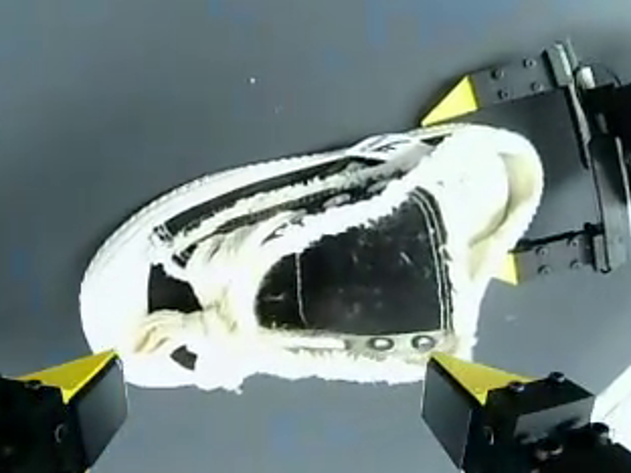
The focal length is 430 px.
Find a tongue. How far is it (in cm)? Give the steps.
Position in the image: (375, 279)
Endpoints: (268, 273), (444, 259)
Size in pixels = √((444 − 268)² + (273 − 259)²) = 177 px
Real size ≈ 6.8 cm
Depth = focal length × real size / size in pixels = 430 × 6.8 / 177 = 16.5 cm
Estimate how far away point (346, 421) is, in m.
0.263
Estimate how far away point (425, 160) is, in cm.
16.5
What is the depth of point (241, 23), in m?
0.229
